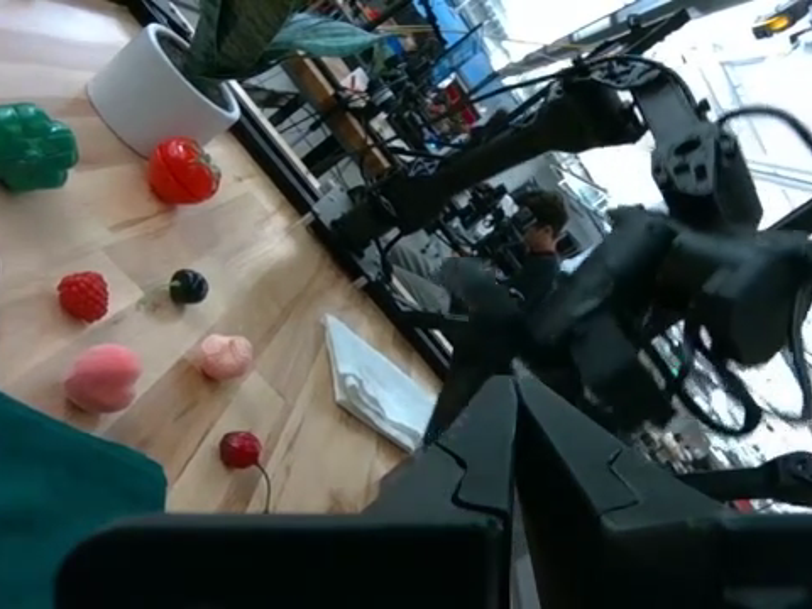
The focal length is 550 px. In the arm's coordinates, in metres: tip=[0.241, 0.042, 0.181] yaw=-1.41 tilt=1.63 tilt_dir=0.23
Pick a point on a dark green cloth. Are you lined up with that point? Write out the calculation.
Dark green cloth: at (34, 482)
Going straight down, the gripper lands: below the image
Gap right in the image ≈ -0.048 m
Gap up in the image ≈ 0.089 m
Image right, in the arm's axes = (cos(yaw), sin(yaw)) = (cos(-1.41), sin(-1.41)) = (0.160, -0.987)
Image up, in the arm's axes = (-sin(yaw), cos(yaw)) = (0.987, 0.160)
Move = gap right · image right + gap up · image up = -0.048 · (0.160, -0.987) + 0.089 · (0.987, 0.160) = (0.080, 0.062) m
Goal = tip + move = (0.241, 0.042) + (0.080, 0.062) = (0.321, 0.104) m
Length of the move = √(0.080² + 0.062²) = 0.101 m
Lined up (within 0.02 m)? 0.101 ≥ 0.02, so no
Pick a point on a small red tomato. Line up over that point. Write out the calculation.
Small red tomato: at (185, 175)
Going straight down, the gripper lands: below the image
Gap right in the image ≈ -0.175 m
Gap up in the image ≈ 0.349 m
Image right, in the arm's axes = (cos(yaw), sin(yaw)) = (cos(-1.41), sin(-1.41)) = (0.160, -0.987)
Image up, in the arm's axes = (-sin(yaw), cos(yaw)) = (0.987, 0.160)
Move = gap right · image right + gap up · image up = -0.175 · (0.160, -0.987) + 0.349 · (0.987, 0.160) = (0.316, 0.229) m
Goal = tip + move = (0.241, 0.042) + (0.316, 0.229) = (0.557, 0.271) m
Length of the move = √(0.316² + 0.229²) = 0.390 m
Already lined up (within 0.02 m)? 0.390 ≥ 0.02, so no
